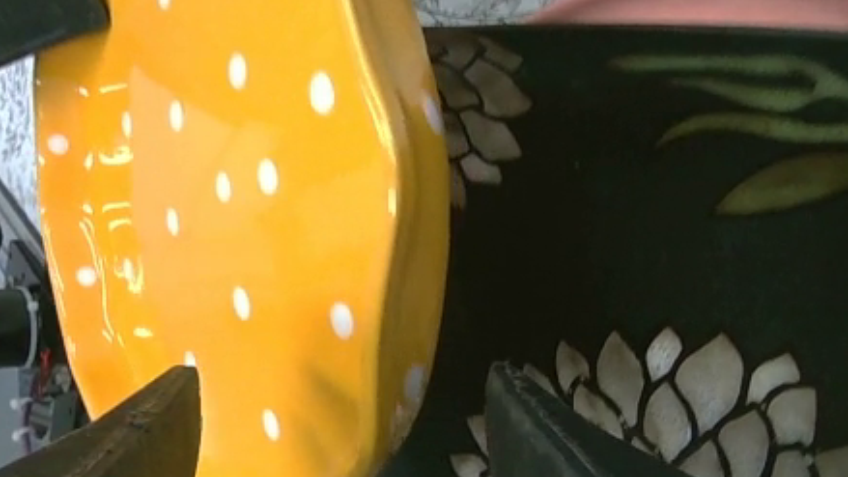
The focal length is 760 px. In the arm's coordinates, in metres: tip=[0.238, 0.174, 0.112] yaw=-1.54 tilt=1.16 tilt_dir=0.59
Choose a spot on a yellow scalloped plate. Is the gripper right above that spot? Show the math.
Yellow scalloped plate: pixel (244, 167)
Spot straight below the gripper: (351, 379)
Error right in the picture ≈ -0.038 m
Error up in the picture ≈ 0.047 m
Picture right, in the arm's axes = (cos(yaw), sin(yaw)) = (cos(-1.54), sin(-1.54)) = (0.031, -1.000)
Picture up, in the arm's axes = (-sin(yaw), cos(yaw)) = (1.000, 0.031)
Move = error right × picture right + error up × picture up = -0.038 × (0.031, -1.000) + 0.047 × (1.000, 0.031) = (0.046, 0.039) m
Target = tip + move = (0.238, 0.174) + (0.046, 0.039) = (0.284, 0.213) m
Distance to move = √(0.046² + 0.039²) = 0.060 m
Lined up (within 0.02 m)? 0.060 ≥ 0.02, so no
